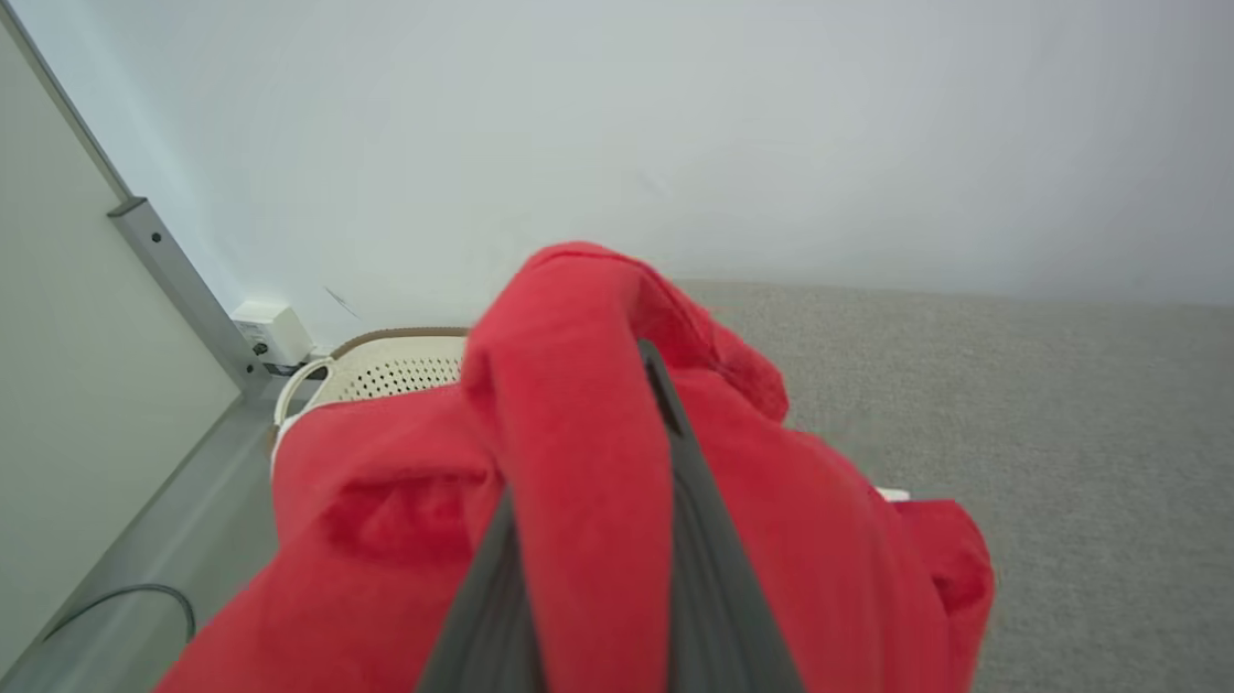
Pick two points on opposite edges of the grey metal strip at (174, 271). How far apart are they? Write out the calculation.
Real size: about 29.2 cm
Edge pixels: (125, 204), (261, 388)
Size in the image = sqrt((261 - 125)^2 + (388 - 204)^2) = 229 px
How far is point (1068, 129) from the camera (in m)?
0.371
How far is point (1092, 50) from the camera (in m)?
0.342
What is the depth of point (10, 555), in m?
0.499
